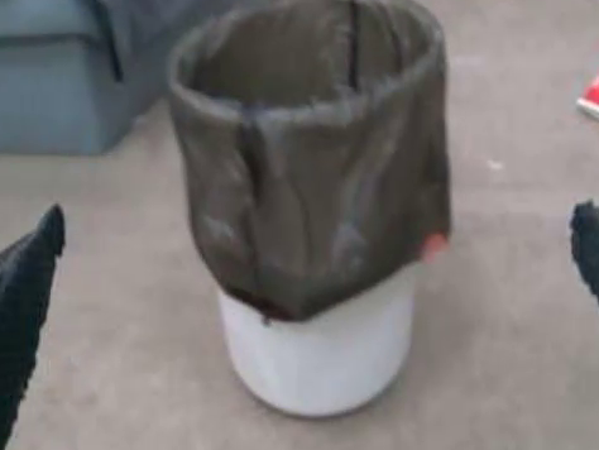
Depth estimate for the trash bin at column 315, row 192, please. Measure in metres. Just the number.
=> 0.443
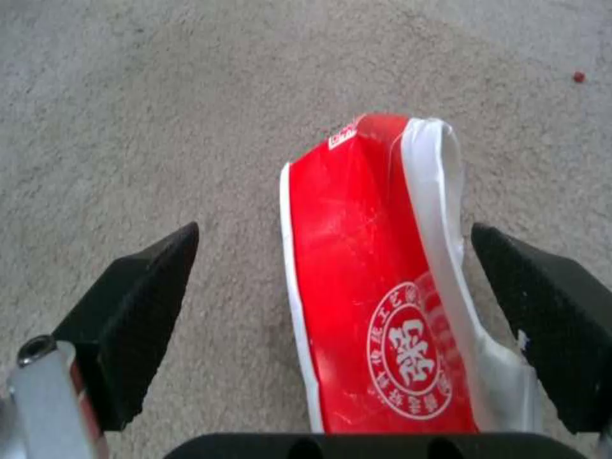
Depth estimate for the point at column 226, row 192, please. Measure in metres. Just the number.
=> 0.188
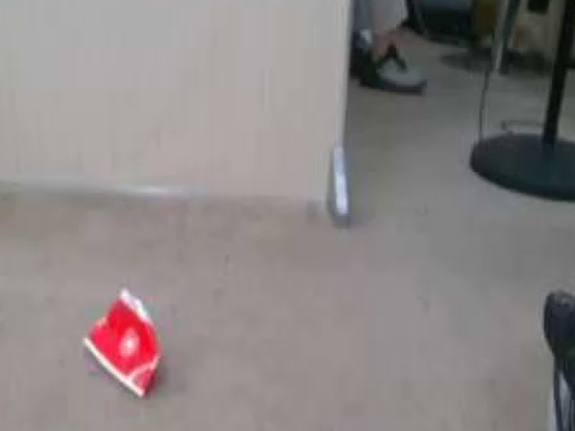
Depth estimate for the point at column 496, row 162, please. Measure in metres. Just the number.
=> 1.940
